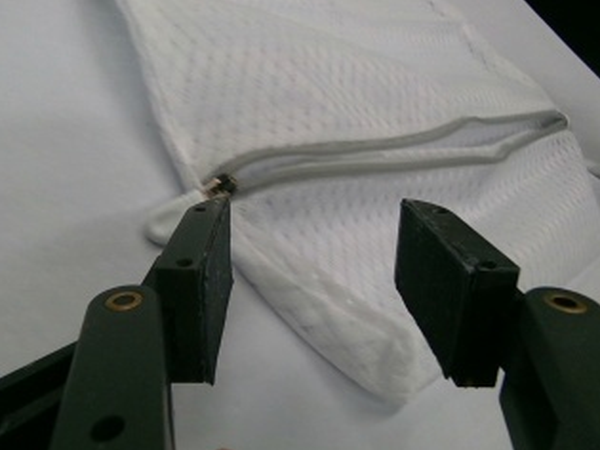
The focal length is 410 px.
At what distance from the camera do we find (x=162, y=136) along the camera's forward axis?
0.495 feet

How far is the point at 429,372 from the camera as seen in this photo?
15.4cm

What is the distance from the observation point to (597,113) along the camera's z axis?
395mm

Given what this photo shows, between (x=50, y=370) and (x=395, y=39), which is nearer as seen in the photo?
(x=50, y=370)

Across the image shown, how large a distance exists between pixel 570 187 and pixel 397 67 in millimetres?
142

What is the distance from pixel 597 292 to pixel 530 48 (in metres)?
0.261

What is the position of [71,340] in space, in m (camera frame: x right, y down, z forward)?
(-0.060, 0.030, 0.105)

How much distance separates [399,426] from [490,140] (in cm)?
19.8

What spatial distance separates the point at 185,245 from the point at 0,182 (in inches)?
2.96

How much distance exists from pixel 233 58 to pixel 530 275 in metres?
0.184

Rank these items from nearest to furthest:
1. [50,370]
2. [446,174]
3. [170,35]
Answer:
[50,370], [170,35], [446,174]

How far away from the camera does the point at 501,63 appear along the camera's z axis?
0.340 meters

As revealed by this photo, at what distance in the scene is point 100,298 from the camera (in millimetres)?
67

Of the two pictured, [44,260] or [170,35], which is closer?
[44,260]

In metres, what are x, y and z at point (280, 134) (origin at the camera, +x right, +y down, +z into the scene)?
(-0.008, -0.038, 0.173)

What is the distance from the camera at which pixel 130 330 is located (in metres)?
0.060

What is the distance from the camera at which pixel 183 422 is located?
11.0 centimetres

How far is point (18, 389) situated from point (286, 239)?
10.4 cm

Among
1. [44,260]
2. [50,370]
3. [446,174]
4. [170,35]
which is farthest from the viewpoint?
[446,174]

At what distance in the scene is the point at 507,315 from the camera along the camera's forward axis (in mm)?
76

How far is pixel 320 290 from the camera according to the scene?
0.477 ft

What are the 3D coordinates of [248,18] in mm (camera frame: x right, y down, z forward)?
(-26, -103, 205)
